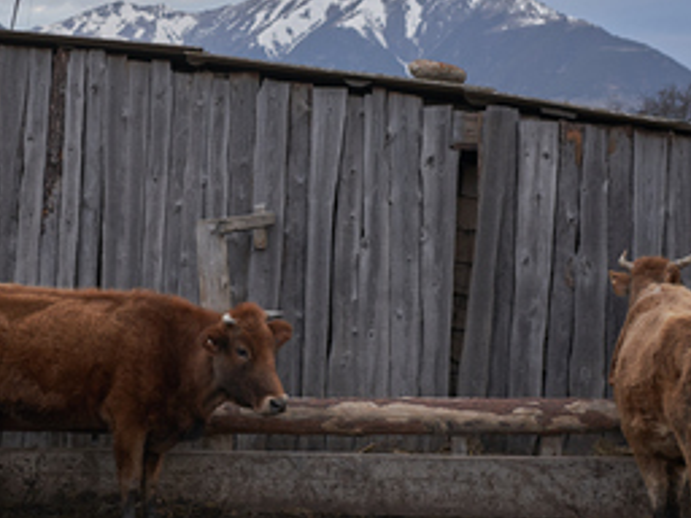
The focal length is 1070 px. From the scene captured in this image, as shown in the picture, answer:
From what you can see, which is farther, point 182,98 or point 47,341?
point 182,98

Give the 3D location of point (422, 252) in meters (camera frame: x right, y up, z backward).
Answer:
(0.56, 0.06, -8.00)

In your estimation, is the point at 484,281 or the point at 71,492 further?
the point at 484,281

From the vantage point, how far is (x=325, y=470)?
6.69 metres

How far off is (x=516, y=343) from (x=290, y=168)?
2134 mm

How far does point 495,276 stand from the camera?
812cm

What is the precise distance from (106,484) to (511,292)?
328 cm

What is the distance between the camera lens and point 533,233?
26.5 feet

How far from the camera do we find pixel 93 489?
22.3 feet

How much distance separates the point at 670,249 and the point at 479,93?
1939mm

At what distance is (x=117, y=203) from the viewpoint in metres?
7.74

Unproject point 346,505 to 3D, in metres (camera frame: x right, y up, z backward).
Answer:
(0.00, -1.51, -6.68)

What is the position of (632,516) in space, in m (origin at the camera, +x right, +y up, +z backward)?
(1.70, -1.52, -6.62)

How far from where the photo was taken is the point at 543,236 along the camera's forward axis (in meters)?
8.09

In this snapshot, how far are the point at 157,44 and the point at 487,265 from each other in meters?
2.92

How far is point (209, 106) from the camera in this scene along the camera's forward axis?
7.78m

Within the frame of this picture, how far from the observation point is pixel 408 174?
7.98 meters

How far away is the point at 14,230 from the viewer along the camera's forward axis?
7.69 meters

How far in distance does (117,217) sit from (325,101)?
5.76 ft

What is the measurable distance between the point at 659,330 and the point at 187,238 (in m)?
3.48
